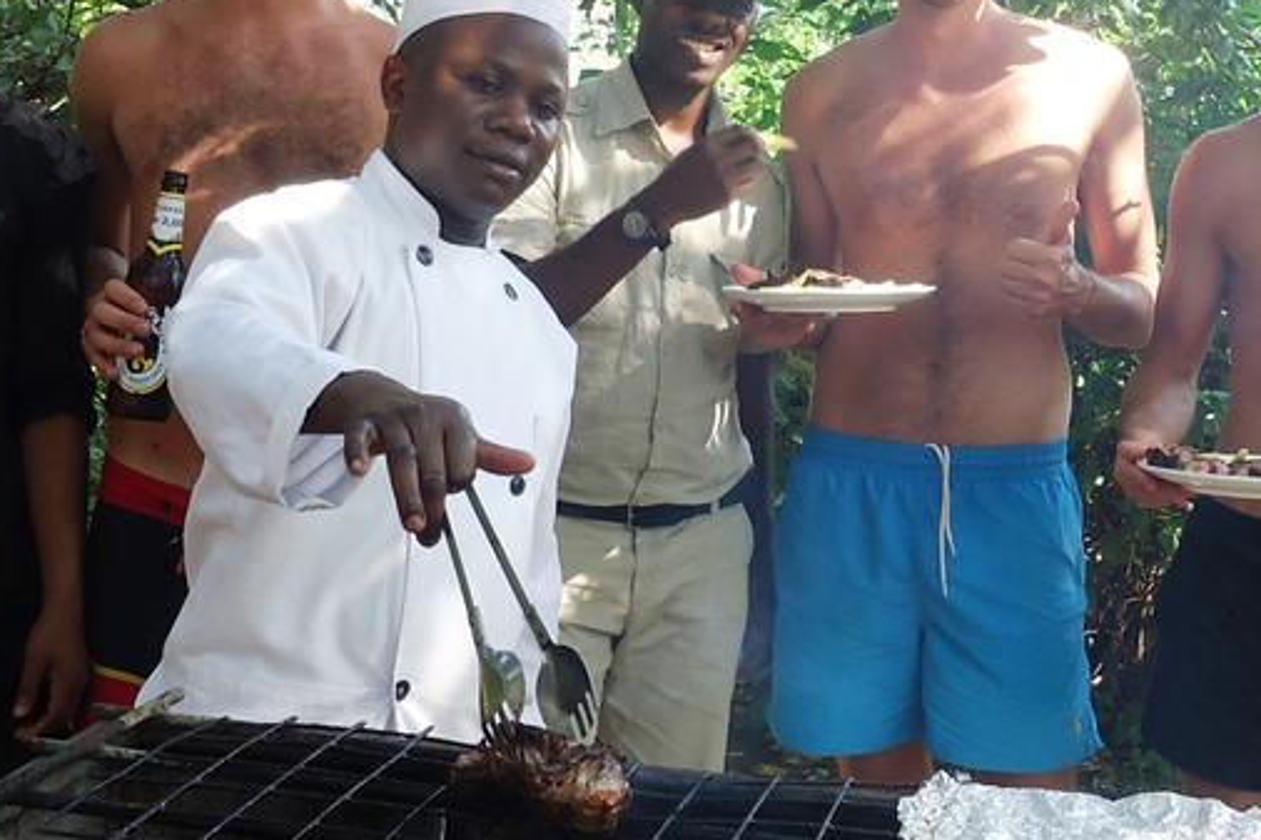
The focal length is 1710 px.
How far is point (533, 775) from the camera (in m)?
2.229
